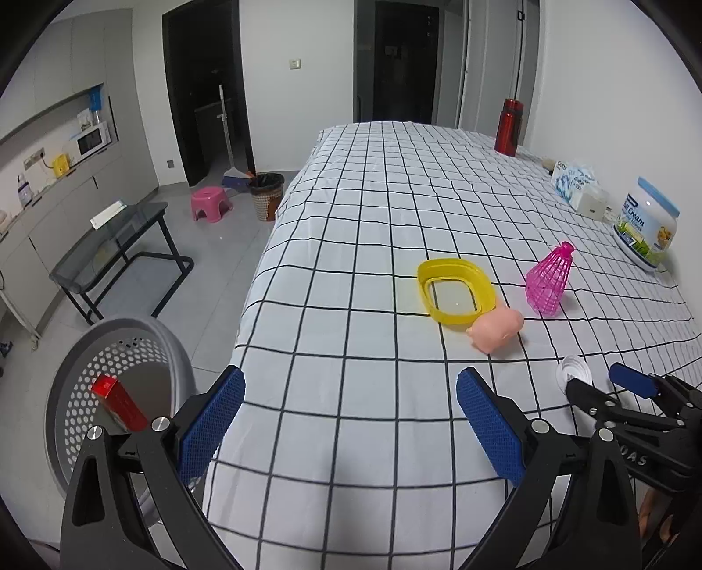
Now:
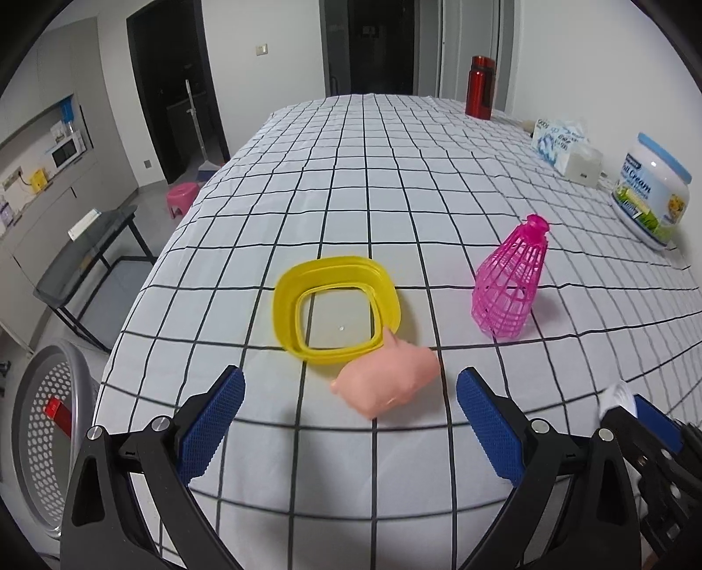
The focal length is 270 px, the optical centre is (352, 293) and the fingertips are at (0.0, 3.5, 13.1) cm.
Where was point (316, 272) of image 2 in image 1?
[435, 267]
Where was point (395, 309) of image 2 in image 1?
[491, 292]
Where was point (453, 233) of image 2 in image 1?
[508, 251]
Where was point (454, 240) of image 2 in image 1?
[509, 256]
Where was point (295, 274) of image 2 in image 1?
[424, 267]
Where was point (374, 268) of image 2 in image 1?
[472, 268]
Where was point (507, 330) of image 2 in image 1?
[548, 312]
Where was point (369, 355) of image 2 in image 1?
[490, 313]
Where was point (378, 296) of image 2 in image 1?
[475, 286]
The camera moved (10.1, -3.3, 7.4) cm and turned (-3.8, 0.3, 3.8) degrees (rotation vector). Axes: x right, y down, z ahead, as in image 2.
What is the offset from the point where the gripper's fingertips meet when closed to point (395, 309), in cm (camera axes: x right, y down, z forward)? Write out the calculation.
Same point in image 1: (491, 292)
Lens distortion: too large to triangulate
Depth by eye ≈ 14.7 cm
Right of the camera = (x − centre x) × depth / focal length = (395 − 352) × 14.7 / 270 = 2.3 cm
Down from the camera = (y − centre y) × depth / focal length = (309 − 293) × 14.7 / 270 = 0.9 cm
Offset = (right, down, depth) − fingertips = (2.3, 0.9, 14.7) − (0.0, 3.5, 13.1) = (2.3, -2.6, 1.6) cm
Between the fingers? no
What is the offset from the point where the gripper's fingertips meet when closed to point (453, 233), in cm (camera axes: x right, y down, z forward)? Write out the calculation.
Same point in image 1: (508, 251)
Lens distortion: too large to triangulate
Depth by eye ≈ 21.6 cm
Right of the camera ≈ 8.8 cm
Down from the camera ≈ -5.2 cm
Offset = (right, down, depth) − fingertips = (8.8, -5.2, 21.6) − (0.0, 3.5, 13.1) = (8.8, -8.7, 8.5) cm
Between the fingers? no
